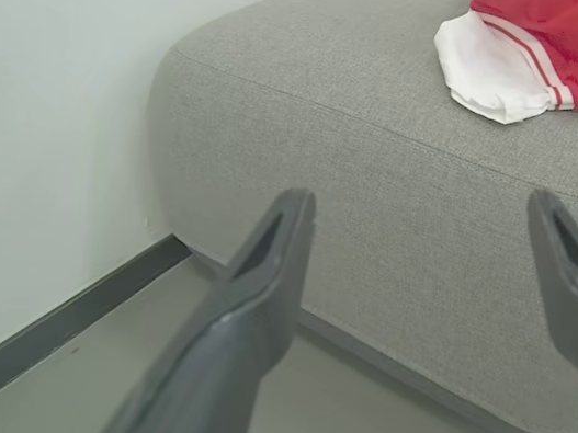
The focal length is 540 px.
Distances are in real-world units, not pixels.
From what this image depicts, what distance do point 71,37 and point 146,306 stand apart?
338 mm

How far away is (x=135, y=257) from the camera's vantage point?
2.479 feet

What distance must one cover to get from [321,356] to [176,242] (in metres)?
0.264

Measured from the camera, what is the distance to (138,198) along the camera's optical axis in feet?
2.359

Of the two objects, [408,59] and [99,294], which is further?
[99,294]

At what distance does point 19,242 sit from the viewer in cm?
63.0

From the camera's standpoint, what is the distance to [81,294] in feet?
2.343

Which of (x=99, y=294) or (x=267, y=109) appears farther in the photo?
(x=99, y=294)

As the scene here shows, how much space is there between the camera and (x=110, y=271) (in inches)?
28.99

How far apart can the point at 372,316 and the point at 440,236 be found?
0.125 meters

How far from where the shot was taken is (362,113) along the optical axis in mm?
430

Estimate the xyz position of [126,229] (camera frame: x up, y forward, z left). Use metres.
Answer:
(-0.016, 0.728, 0.197)

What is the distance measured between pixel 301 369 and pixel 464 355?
0.255 meters

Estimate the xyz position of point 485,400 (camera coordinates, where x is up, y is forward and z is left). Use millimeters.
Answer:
(-161, 440, -168)

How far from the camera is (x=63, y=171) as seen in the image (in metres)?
0.632

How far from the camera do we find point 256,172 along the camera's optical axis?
1.662ft

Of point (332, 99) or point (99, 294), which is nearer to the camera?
point (332, 99)

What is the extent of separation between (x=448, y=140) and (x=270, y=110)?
16.6cm

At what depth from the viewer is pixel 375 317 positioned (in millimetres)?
484

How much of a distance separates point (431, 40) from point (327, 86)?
0.366 ft

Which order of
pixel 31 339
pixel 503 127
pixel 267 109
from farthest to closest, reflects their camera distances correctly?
pixel 31 339 → pixel 267 109 → pixel 503 127

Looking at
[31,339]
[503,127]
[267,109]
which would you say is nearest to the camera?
[503,127]

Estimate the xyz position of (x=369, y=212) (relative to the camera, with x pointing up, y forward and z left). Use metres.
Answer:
(0.003, 0.433, -0.066)
